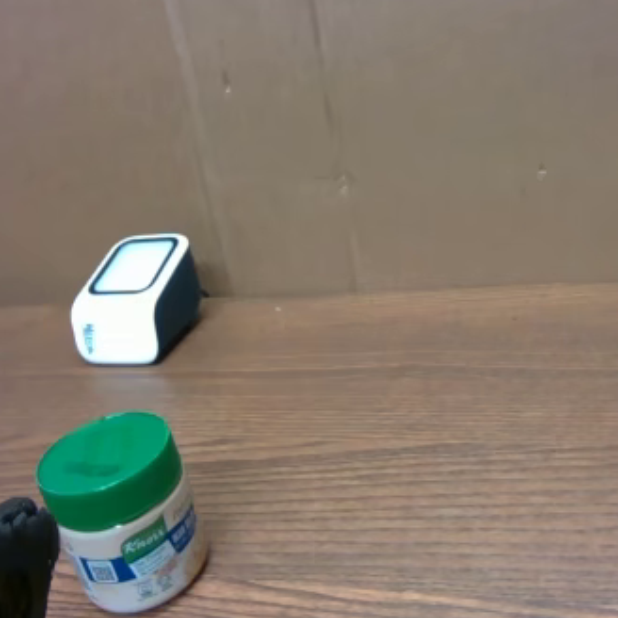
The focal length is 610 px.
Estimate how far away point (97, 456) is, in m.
0.30
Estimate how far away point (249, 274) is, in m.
0.69
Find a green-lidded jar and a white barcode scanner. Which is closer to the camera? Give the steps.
Green-lidded jar: at (108, 471), depth ≈ 29.0 cm
White barcode scanner: at (134, 313), depth ≈ 55.5 cm
Depths: 29.0 < 55.5
Closer to the camera: green-lidded jar
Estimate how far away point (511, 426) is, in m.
0.42
